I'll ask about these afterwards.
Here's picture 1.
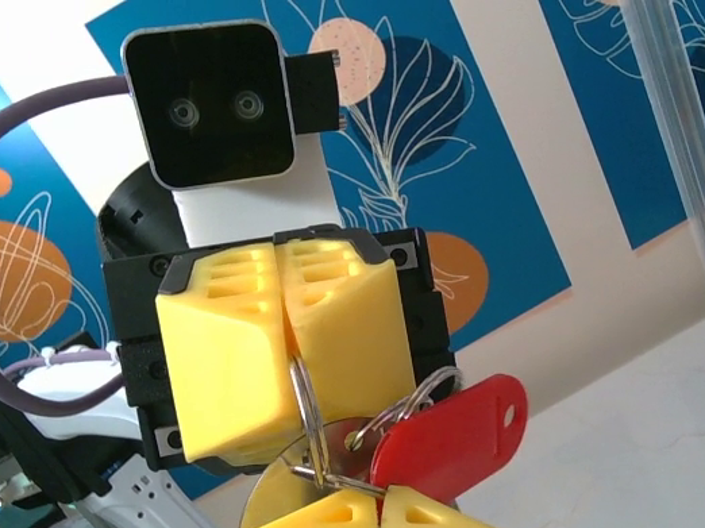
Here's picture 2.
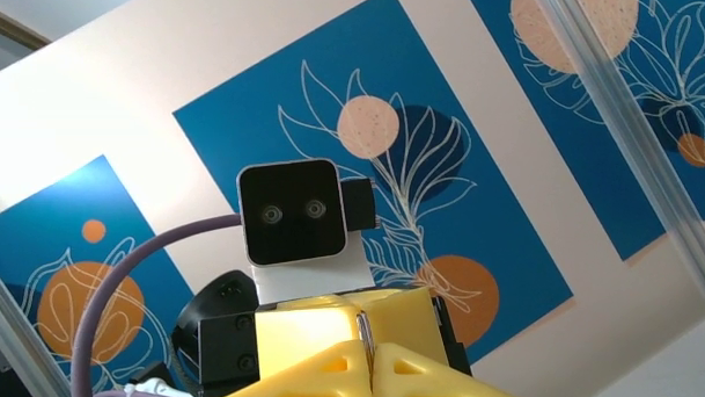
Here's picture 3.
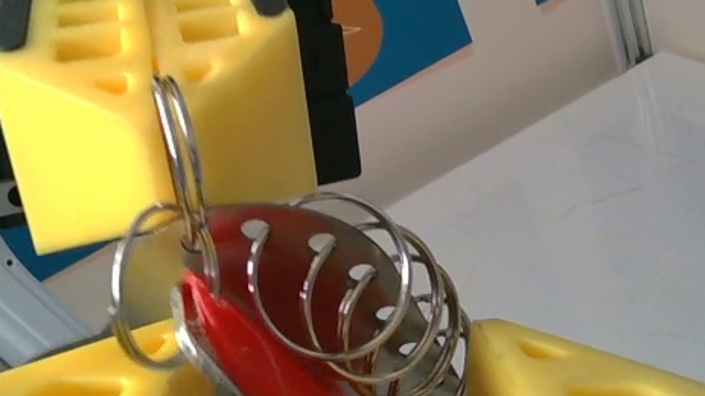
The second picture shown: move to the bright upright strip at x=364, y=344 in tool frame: Left 0.2 centimeters / up 0.4 centimeters / forward 0.2 centimeters.
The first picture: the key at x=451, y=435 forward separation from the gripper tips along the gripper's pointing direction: 1.1 centimeters.
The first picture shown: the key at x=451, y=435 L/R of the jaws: Right.
